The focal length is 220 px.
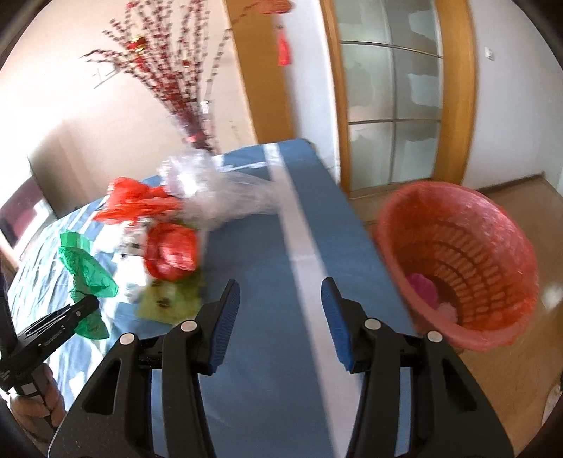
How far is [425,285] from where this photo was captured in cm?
33.5

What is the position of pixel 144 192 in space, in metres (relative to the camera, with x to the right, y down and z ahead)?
(-0.238, -0.065, 0.323)

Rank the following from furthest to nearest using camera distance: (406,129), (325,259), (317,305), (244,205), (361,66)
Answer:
(406,129), (361,66), (244,205), (325,259), (317,305)

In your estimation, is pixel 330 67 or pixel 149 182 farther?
pixel 330 67

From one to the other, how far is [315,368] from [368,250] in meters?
0.133

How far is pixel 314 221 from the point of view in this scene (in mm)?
269

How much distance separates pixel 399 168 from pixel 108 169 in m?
1.836

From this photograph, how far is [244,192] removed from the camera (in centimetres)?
26.5

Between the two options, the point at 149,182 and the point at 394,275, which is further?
the point at 149,182

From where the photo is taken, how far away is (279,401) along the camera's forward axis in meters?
0.125

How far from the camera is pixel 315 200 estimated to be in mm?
301

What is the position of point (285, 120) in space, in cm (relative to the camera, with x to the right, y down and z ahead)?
(1.8, -44.1, 80.8)

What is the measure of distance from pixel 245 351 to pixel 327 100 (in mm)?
921

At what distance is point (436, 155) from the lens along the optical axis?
1.301m

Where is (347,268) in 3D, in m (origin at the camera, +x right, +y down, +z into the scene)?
(0.067, 0.039, 0.209)

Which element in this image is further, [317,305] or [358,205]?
[358,205]

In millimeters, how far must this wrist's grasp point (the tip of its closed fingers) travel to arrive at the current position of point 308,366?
75

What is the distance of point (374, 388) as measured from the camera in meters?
0.046

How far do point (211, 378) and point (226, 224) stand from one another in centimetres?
19.9

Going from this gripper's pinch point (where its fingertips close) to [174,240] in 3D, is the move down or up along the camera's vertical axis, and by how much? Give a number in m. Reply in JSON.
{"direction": "up", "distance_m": 0.026}

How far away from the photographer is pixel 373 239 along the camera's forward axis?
0.824 feet

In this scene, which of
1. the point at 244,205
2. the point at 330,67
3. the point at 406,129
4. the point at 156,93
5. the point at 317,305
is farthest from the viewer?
the point at 406,129

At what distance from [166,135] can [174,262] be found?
0.826 meters

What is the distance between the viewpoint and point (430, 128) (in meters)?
1.167

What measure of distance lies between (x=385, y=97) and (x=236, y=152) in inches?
43.22

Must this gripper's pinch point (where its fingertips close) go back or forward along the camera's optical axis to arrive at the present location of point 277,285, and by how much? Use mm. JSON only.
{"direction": "forward", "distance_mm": 78}

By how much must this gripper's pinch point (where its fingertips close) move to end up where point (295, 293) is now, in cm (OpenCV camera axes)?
(1.2, 2.4, 6.8)
